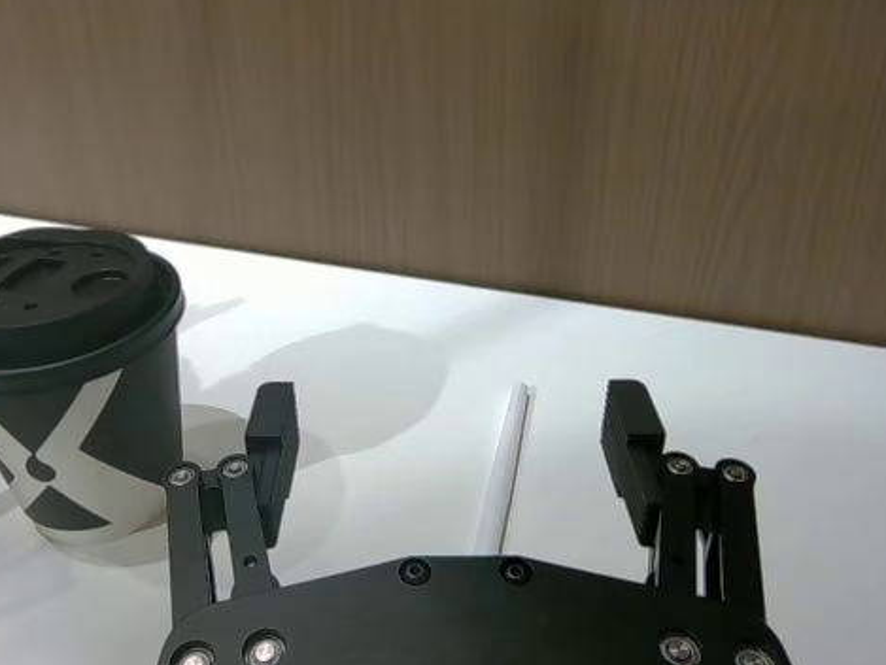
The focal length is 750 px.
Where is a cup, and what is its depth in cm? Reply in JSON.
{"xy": [50, 333], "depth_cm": 24.3}
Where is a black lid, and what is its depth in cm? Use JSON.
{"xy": [46, 295], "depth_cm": 25.9}
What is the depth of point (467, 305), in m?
0.443
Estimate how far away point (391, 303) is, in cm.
44.8
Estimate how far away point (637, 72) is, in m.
0.369
